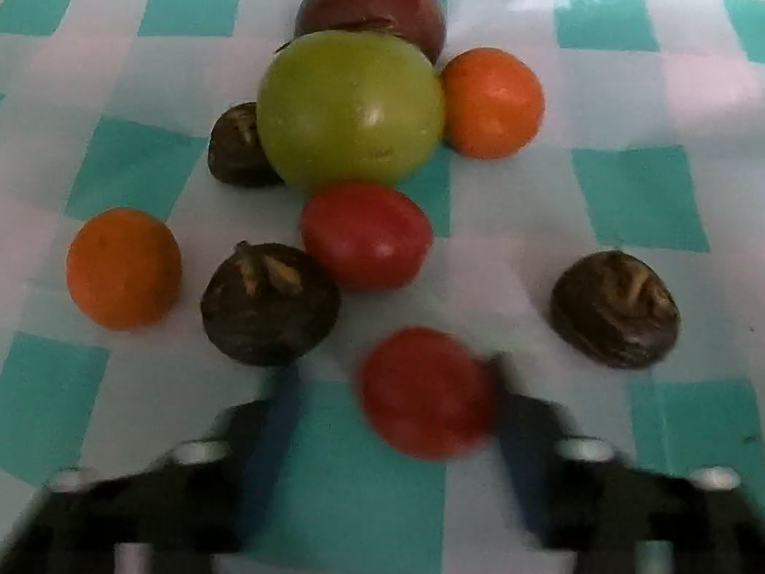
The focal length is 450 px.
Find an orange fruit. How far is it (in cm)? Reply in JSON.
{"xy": [123, 257], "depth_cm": 11.9}
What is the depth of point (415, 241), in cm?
13.3
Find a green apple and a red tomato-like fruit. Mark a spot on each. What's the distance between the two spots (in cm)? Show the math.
Green apple: at (350, 105), depth ≈ 12.8 cm
Red tomato-like fruit: at (427, 395), depth ≈ 10.1 cm
Offset in the image plane ≈ 8.0 cm
Depth offset = 12.8 - 10.1 = 2.7 cm
Straight-line distance = sqrt(offset in the image plane^2 + depth offset^2) = sqrt(8.0^2 + 2.7^2) = 8.4 cm
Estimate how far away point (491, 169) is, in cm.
18.3
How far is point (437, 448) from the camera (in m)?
0.101
